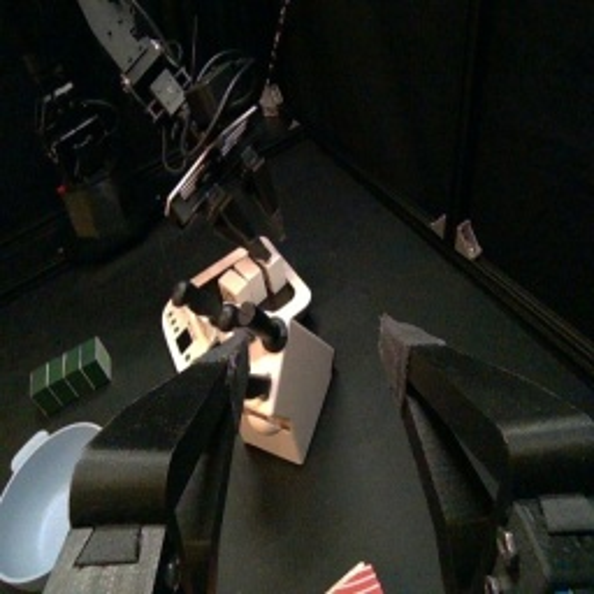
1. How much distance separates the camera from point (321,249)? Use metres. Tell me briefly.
The camera is separated from point (321,249) by 0.589 m.
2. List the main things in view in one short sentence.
There is a wooden block with black-handled items, a pale wooden holder, a green block, a light blue dish, a striped red item, black gripper fingers and another robot arm.
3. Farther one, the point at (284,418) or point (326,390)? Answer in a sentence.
Between the point at (284,418) and point (326,390), the object deeper in the scene is point (326,390).
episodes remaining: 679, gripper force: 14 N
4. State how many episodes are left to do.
679 episodes
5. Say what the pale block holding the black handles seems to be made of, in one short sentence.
It seems to be made of light-coloured wood.
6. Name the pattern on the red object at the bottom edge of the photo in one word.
Stripes
